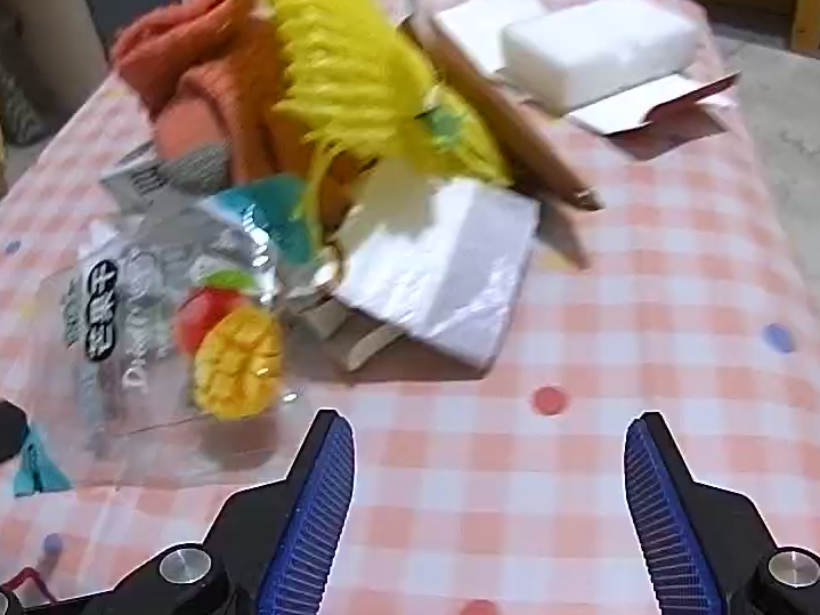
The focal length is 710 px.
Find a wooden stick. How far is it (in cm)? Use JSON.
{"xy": [514, 136], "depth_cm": 30.2}
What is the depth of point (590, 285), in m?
0.28
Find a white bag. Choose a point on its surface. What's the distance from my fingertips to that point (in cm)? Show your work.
Where the fingertips would meet: at (493, 453), depth ≈ 12.9 cm
White bag: at (446, 273), depth ≈ 25.6 cm
Forward = object depth − fingertip depth = 25.6 − 12.9 = 12.7 cm
Right of the fingertips ≈ -1.6 cm
Down from the fingertips ≈ -3.1 cm
Distance = √(forward² + right² + down²) = √(12.7² + (-1.6)² + (-3.1)²) = 13.2 cm
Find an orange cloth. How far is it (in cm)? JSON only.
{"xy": [206, 79], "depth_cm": 27.1}
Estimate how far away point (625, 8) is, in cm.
40.6
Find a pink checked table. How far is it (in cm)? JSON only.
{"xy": [594, 307], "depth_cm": 27.3}
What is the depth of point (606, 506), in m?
0.21
